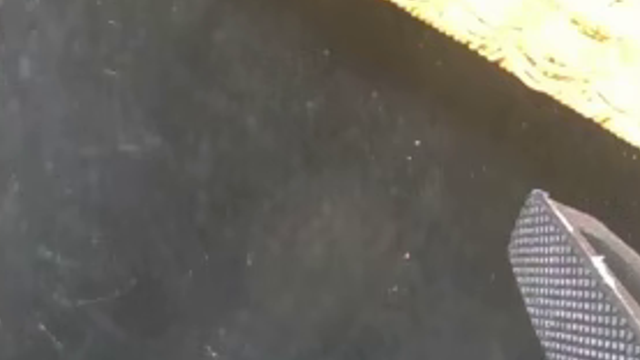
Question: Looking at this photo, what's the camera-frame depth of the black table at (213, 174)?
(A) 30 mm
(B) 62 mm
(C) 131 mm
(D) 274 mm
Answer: (D) 274 mm

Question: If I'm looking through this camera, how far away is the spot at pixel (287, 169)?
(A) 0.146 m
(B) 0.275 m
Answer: (B) 0.275 m

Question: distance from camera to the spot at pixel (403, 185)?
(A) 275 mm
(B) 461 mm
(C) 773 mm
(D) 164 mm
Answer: (A) 275 mm

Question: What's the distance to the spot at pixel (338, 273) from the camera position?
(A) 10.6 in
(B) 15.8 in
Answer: (A) 10.6 in

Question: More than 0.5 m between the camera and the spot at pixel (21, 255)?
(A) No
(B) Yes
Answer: (A) No

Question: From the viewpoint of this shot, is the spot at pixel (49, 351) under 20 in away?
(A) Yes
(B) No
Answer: (A) Yes

